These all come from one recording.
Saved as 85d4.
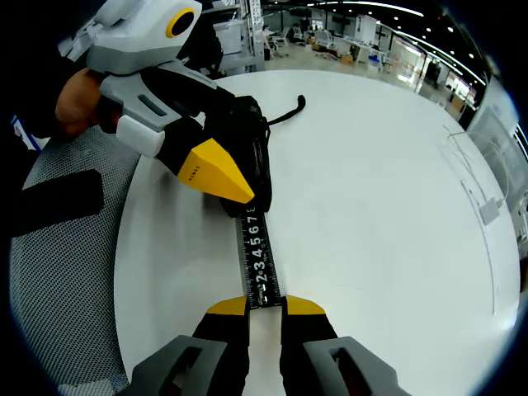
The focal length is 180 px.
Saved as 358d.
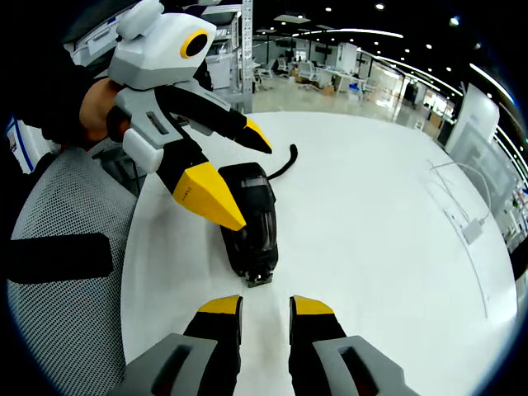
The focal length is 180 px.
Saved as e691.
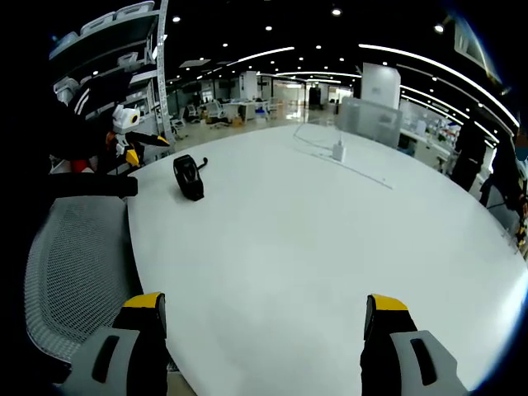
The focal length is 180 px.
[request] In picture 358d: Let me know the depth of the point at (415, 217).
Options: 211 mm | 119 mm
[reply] 211 mm
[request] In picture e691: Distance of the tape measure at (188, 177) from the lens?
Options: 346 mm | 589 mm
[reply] 346 mm
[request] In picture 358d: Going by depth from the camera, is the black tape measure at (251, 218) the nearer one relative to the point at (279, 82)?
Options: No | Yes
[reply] Yes
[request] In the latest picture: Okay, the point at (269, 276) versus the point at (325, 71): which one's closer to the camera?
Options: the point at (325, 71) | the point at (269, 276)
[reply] the point at (269, 276)
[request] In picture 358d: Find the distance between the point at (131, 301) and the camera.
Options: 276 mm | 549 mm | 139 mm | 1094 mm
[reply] 139 mm
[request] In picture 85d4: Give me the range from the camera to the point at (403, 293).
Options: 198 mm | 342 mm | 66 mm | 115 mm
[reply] 115 mm
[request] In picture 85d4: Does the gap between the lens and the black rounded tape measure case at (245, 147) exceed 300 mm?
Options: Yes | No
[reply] No
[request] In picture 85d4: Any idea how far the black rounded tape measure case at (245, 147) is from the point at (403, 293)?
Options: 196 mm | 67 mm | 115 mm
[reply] 196 mm
